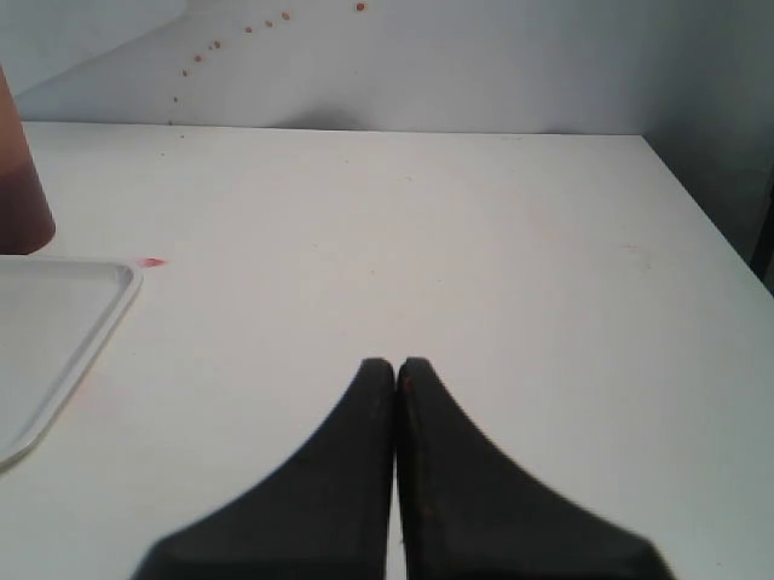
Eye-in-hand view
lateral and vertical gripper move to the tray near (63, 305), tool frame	left 226 millimetres, then down 101 millimetres
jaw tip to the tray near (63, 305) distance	381 millimetres
